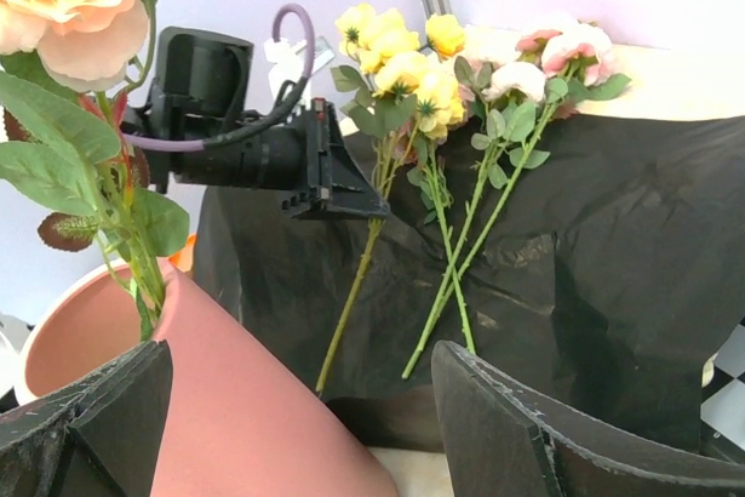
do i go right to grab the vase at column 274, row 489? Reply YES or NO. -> NO
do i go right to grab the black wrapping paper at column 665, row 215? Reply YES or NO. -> YES
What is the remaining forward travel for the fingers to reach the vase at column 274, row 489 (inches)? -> Looks like 0.5 in.
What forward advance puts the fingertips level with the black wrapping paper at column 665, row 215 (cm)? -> 22.6 cm more.
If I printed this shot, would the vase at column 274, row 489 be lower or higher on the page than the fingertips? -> In the shot, the vase at column 274, row 489 appears lower than the fingertips.
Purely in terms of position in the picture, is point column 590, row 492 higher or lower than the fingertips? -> Point column 590, row 492 is lower in the picture.
